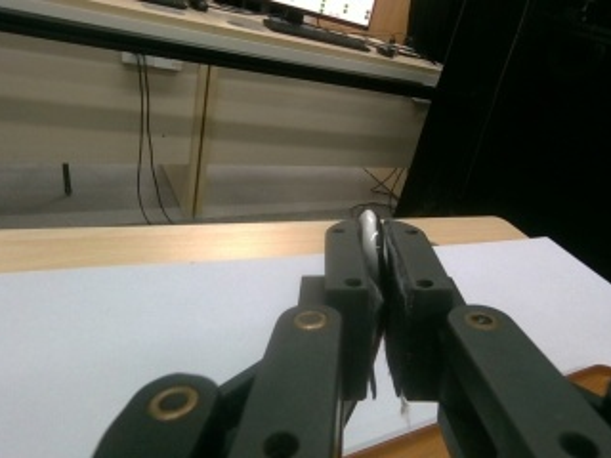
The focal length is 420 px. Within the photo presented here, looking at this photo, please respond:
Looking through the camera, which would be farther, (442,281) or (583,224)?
(583,224)

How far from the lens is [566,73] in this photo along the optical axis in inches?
48.73

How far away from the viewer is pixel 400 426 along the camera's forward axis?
0.321 m

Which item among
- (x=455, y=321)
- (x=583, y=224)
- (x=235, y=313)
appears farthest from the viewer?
(x=583, y=224)

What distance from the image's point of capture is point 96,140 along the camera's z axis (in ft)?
4.342

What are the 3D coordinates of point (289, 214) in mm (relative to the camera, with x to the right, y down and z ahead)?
(-68, -63, 1838)

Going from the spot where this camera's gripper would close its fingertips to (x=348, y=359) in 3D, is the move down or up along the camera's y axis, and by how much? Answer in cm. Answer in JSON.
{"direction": "down", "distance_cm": 1.8}

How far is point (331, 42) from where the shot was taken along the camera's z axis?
1.574 meters

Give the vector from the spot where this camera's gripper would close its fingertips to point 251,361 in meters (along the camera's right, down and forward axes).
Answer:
(-0.061, 0.102, 0.232)

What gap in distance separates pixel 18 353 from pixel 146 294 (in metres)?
0.101

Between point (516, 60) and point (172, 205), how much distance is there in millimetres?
1349

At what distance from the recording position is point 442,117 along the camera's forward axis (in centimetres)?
141.4

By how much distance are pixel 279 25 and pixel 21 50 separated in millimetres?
800

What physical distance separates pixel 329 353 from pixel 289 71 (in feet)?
3.639

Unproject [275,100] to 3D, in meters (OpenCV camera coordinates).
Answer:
(-0.105, -0.469, 1.519)

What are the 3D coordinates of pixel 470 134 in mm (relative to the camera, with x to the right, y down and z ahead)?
(603, -345, 1470)

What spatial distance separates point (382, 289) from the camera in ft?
0.293

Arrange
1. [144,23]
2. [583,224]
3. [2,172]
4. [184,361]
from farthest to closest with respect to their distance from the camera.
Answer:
[2,172] → [583,224] → [144,23] → [184,361]

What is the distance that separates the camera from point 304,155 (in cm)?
170.6

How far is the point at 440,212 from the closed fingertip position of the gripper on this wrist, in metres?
1.619

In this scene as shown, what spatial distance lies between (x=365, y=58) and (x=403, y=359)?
159.3cm

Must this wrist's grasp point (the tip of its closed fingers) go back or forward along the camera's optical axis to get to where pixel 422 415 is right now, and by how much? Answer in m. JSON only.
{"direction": "forward", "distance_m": 0.222}

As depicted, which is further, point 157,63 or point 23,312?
point 157,63

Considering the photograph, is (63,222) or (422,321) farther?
(63,222)

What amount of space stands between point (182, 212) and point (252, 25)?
0.734 m

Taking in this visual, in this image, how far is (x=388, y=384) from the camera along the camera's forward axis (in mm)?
354

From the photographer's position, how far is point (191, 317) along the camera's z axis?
372mm
